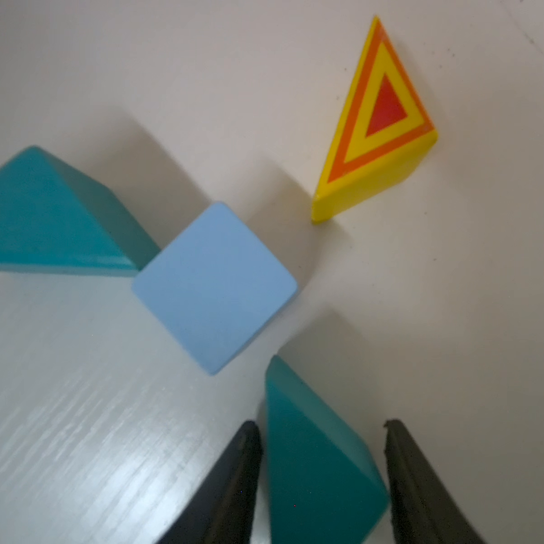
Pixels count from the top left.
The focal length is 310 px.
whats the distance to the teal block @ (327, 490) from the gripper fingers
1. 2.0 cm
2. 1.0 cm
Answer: 1.
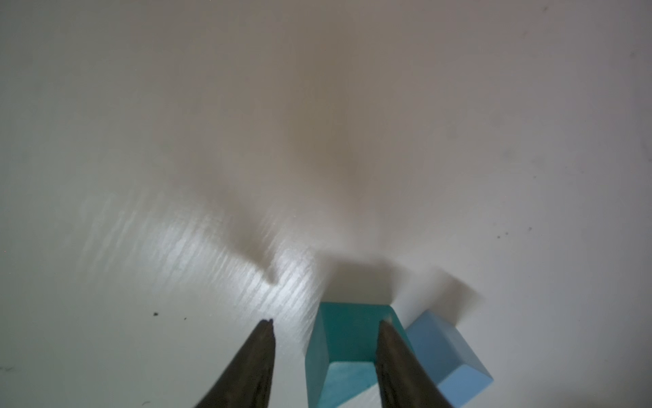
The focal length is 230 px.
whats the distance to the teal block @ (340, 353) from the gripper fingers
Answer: 1.3 cm
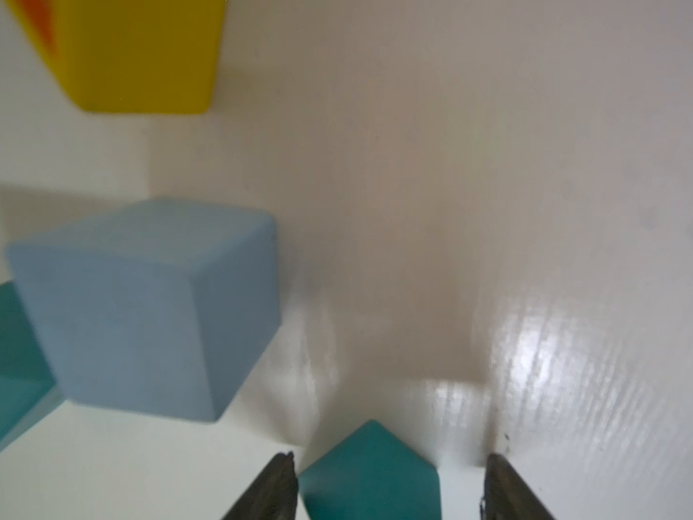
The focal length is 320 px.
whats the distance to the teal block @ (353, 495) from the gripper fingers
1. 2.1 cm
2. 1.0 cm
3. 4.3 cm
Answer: 1.
